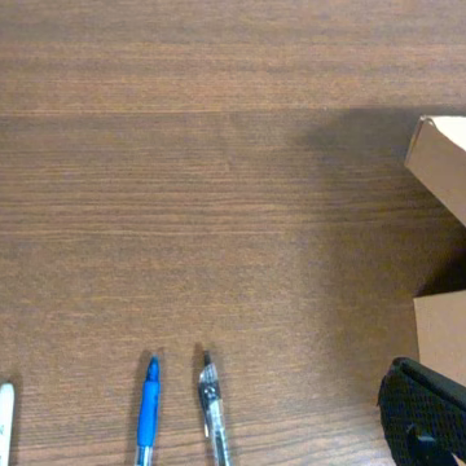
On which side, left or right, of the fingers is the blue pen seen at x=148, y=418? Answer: Left for the blue pen seen at x=148, y=418.
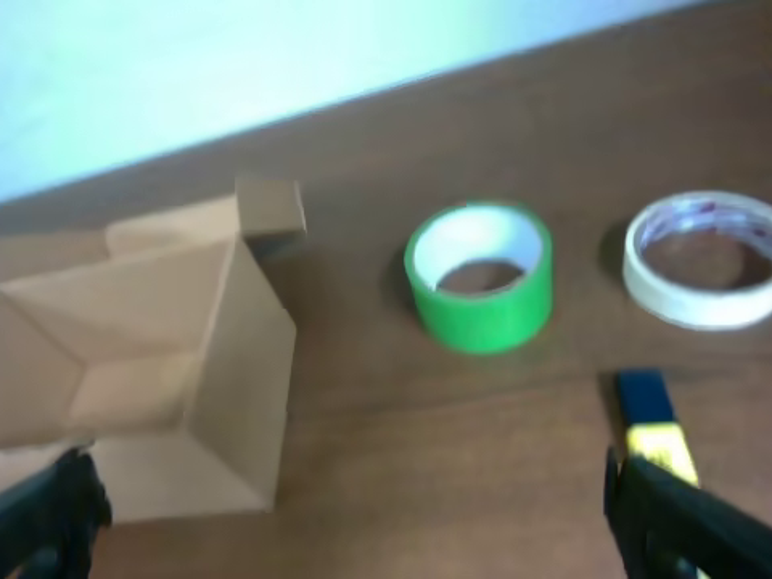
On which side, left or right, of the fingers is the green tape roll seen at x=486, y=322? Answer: Right for the green tape roll seen at x=486, y=322.
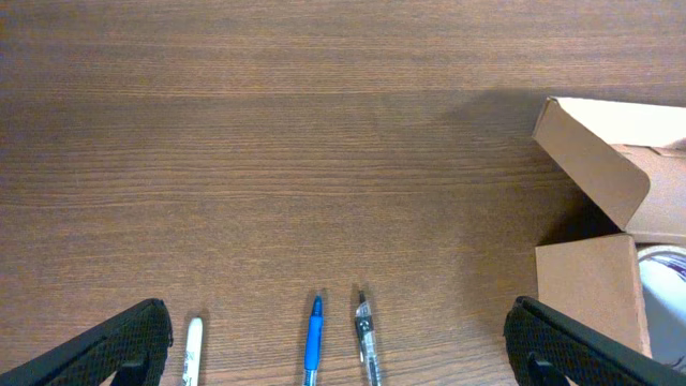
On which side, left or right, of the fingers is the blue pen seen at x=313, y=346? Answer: Left for the blue pen seen at x=313, y=346.
